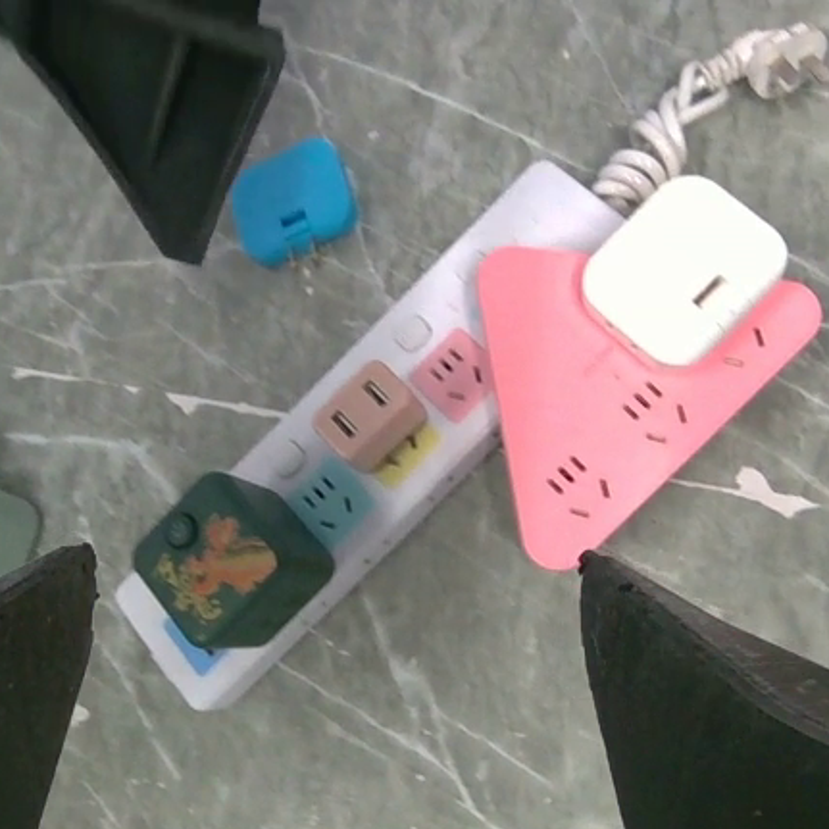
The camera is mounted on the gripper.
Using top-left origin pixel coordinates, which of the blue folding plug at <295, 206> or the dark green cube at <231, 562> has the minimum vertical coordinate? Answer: The blue folding plug
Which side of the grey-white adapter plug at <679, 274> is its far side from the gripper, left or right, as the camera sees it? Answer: Right
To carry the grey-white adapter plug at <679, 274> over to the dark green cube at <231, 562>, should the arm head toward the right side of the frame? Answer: No
